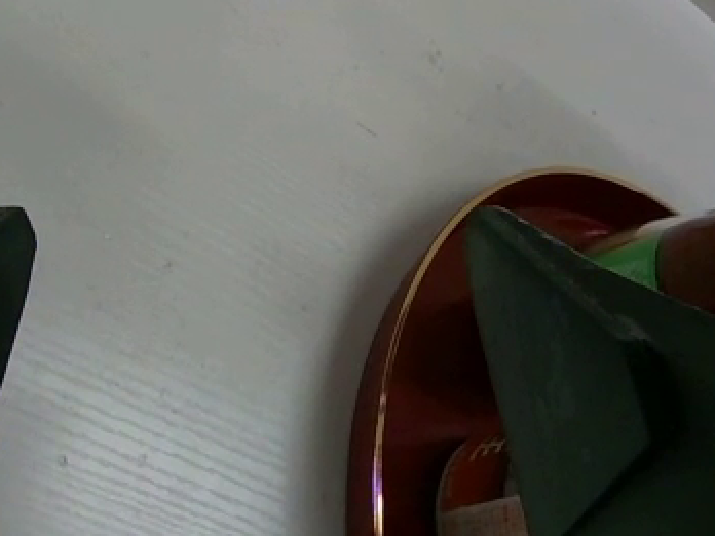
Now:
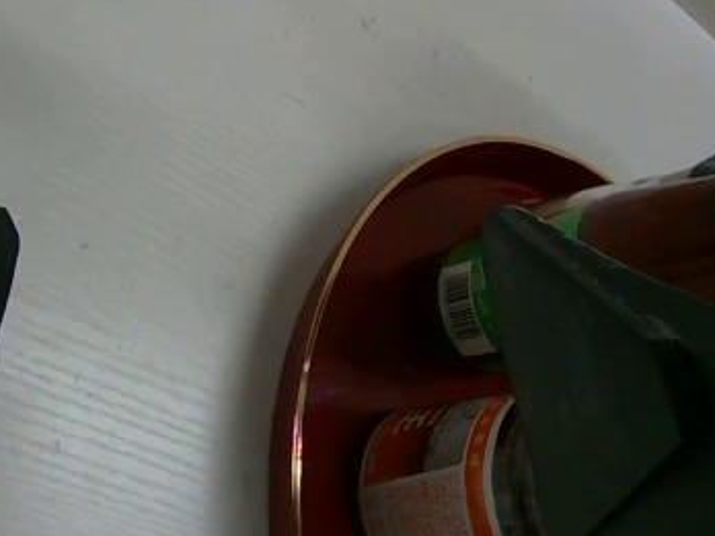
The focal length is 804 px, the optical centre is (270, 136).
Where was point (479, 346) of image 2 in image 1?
hidden
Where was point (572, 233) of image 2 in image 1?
[649, 258]
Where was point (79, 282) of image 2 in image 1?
[163, 300]
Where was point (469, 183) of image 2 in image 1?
[538, 214]
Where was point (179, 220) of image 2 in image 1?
[257, 243]
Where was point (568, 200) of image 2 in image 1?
[636, 230]
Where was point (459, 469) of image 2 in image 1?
hidden
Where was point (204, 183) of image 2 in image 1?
[280, 208]
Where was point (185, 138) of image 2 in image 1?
[262, 164]
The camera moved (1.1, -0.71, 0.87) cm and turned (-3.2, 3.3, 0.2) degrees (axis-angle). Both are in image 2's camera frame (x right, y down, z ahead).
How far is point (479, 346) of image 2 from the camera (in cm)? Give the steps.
In image 1: hidden, so can't triangulate
Depth by eye ≈ 29.9 cm
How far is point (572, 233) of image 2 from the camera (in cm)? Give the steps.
In image 1: (649, 258)
Lens distortion: small
Without the rotation = (649, 258) rotated by (3.2, -3.3, -0.2) degrees = (592, 209)
Disparity in y = 209 − 233 = -24 px
Pixels from centre = 209 − 136 = 73 px
Depth = (focal length × move down − pixels from centre × move ahead) / disparity = (804 × (-0.71) − 73 × 0.87) / (-24) = (-570.84 − 63.51) / (-24) = -634.35 / (-24) = 26.4 cm
